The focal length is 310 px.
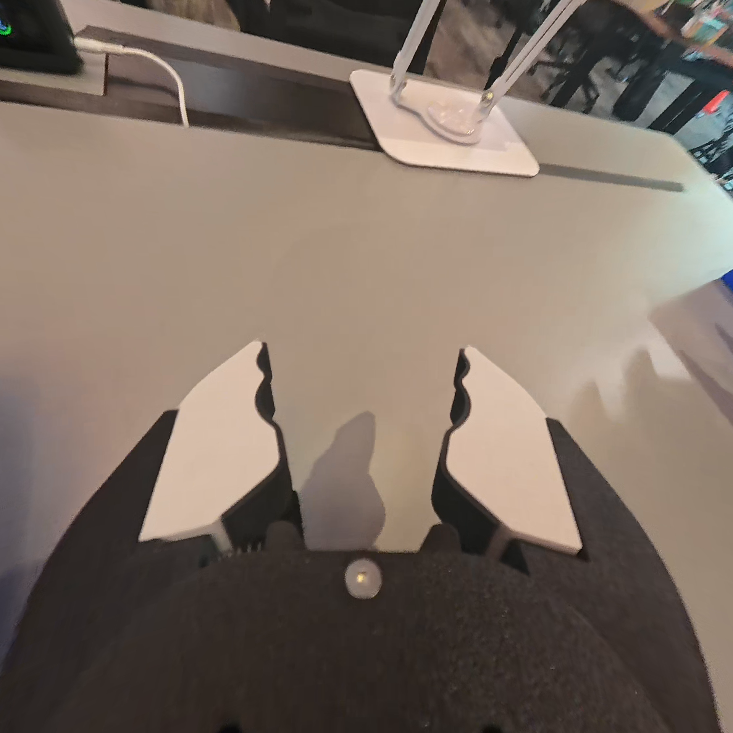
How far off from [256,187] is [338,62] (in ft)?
0.859

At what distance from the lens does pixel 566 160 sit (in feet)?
1.442

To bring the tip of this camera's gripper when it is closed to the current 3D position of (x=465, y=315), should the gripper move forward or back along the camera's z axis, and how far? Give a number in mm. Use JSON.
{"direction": "forward", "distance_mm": 113}

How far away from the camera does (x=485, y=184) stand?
352 millimetres

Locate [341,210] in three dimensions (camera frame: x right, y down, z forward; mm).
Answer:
(-21, -136, 268)

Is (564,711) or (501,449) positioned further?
(501,449)

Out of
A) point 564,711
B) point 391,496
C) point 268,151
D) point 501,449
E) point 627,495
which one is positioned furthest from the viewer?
point 268,151

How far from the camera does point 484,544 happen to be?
0.217ft

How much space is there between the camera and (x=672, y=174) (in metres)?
0.538

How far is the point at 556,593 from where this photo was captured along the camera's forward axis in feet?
0.169

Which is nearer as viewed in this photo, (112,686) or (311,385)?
(112,686)

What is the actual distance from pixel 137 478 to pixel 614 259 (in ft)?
1.567

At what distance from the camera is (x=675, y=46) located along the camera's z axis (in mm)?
1556

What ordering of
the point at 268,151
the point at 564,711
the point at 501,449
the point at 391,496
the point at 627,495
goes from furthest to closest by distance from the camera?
1. the point at 268,151
2. the point at 627,495
3. the point at 391,496
4. the point at 501,449
5. the point at 564,711

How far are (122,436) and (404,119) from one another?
41.1cm

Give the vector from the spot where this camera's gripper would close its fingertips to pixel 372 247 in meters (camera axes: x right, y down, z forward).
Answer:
(0.005, -0.091, 0.116)

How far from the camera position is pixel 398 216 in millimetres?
285

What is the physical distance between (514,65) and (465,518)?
1.668ft

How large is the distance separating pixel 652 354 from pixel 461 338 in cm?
21.8

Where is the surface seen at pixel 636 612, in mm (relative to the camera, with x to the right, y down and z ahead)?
(44, 40, 50)

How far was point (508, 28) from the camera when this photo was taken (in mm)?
3100

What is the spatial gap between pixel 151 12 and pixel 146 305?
1.151 feet

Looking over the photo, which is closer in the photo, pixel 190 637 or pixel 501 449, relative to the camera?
pixel 190 637

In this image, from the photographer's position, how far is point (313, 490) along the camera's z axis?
0.553ft

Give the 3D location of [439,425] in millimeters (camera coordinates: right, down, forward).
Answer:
(49, 39, 207)

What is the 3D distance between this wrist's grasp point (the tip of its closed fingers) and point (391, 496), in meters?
0.094

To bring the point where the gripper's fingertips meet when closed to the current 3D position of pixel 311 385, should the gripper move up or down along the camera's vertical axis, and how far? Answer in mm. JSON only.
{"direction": "down", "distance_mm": 21}
